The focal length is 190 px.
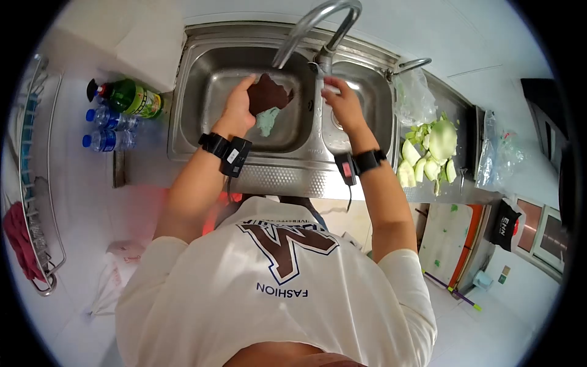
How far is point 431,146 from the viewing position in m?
0.55

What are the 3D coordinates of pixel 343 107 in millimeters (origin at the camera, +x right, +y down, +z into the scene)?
(106, -159, 324)

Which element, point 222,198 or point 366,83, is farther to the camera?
point 222,198

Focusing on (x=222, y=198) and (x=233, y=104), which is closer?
(x=233, y=104)

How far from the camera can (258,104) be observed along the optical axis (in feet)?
1.10

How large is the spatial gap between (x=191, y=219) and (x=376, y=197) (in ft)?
1.08

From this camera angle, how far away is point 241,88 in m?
0.32

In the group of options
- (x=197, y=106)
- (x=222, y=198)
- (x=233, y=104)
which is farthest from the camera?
(x=222, y=198)

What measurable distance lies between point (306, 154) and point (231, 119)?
1.304ft

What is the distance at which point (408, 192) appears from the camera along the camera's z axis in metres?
0.61

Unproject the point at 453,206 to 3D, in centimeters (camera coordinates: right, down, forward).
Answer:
(121.6, 12.0, 97.3)

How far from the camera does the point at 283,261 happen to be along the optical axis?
24.5cm

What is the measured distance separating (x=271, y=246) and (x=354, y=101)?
30.1 centimetres

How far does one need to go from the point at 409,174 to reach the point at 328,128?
0.34m

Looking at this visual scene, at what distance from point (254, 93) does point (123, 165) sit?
1.621 ft

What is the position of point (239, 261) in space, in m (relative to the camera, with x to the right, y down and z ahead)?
(-0.063, 0.093, 0.225)

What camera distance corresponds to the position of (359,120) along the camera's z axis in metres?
0.32

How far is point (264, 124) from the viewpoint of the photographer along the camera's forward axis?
0.36m

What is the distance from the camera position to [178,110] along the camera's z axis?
451mm

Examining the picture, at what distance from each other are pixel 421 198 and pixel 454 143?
299mm

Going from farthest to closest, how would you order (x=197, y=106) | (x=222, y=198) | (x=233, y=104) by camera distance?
(x=222, y=198), (x=197, y=106), (x=233, y=104)

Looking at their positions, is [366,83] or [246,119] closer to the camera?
[246,119]

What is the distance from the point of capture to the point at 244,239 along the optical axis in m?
0.26
